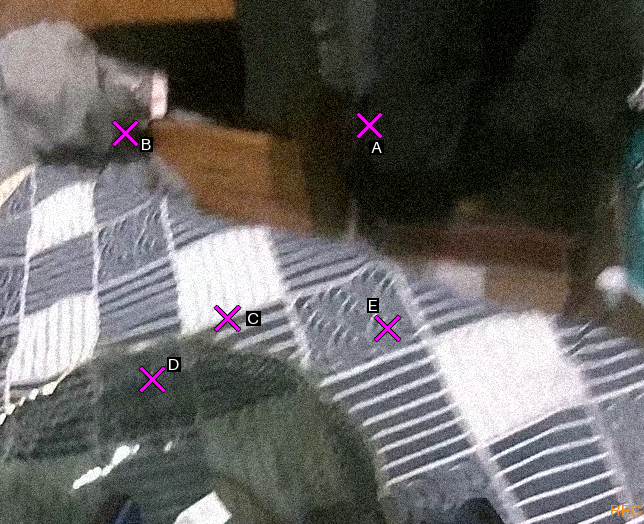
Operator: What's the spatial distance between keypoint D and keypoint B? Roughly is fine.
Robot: 27 inches
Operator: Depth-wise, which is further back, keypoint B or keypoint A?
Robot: keypoint B
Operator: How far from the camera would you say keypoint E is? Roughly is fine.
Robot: 12 inches
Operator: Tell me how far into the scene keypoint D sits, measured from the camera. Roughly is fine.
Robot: 13 inches
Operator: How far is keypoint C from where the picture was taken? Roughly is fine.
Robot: 14 inches
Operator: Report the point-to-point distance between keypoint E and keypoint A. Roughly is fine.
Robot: 12 inches
